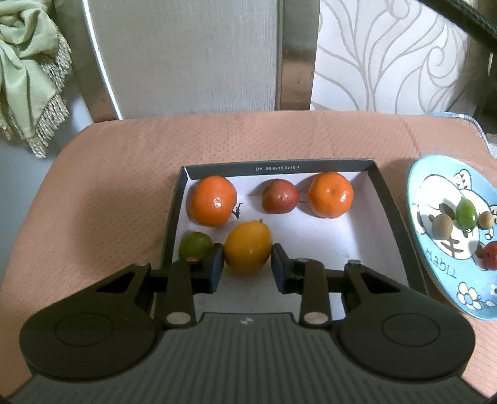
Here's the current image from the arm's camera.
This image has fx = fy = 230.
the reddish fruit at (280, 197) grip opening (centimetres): 3
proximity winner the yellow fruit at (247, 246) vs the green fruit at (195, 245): yellow fruit
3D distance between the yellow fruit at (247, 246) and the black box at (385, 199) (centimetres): 13
